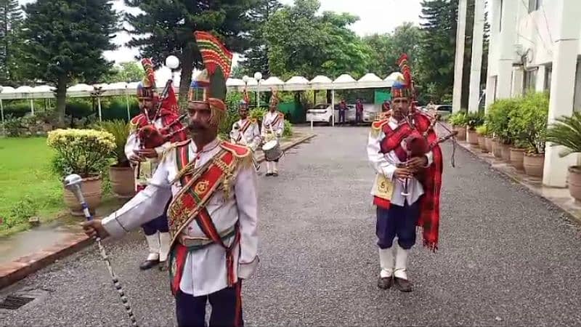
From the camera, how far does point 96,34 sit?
79.8ft

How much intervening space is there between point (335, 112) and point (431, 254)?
26.6 meters

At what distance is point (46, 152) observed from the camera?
1543 centimetres

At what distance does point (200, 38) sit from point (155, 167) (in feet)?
8.69

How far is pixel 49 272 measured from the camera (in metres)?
4.99

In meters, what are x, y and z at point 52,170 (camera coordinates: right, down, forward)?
(-3.47, 0.10, 7.53)

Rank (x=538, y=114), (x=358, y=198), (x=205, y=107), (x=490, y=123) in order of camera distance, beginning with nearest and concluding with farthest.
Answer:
(x=205, y=107) < (x=358, y=198) < (x=538, y=114) < (x=490, y=123)

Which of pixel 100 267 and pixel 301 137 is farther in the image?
pixel 301 137

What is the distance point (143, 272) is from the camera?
194 inches

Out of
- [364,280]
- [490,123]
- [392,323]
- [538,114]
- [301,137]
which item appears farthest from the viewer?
[301,137]

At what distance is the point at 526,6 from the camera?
1505cm

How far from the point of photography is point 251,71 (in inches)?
1441

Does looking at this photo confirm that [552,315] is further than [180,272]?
Yes

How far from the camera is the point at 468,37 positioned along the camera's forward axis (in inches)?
1300

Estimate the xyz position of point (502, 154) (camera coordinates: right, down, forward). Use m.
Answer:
(5.28, -0.23, 12.80)

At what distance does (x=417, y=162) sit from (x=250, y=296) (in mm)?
1769

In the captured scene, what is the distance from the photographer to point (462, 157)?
1429 centimetres

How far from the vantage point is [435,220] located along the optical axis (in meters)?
4.45

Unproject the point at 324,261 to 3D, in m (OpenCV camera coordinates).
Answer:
(0.34, 1.00, 5.23)

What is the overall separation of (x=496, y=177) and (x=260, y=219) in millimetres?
5821

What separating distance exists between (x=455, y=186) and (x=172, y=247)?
308 inches

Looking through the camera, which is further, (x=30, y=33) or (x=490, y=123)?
(x=30, y=33)

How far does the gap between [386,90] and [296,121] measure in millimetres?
5942
